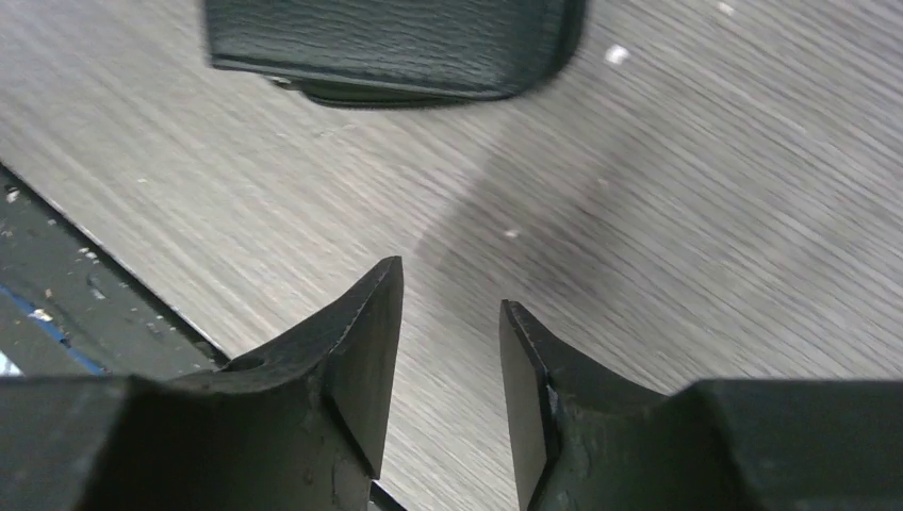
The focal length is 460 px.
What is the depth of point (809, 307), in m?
0.132
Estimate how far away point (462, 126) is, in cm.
15.3
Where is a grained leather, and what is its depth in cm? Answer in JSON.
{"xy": [446, 48], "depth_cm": 12.5}
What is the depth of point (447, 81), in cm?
12.8
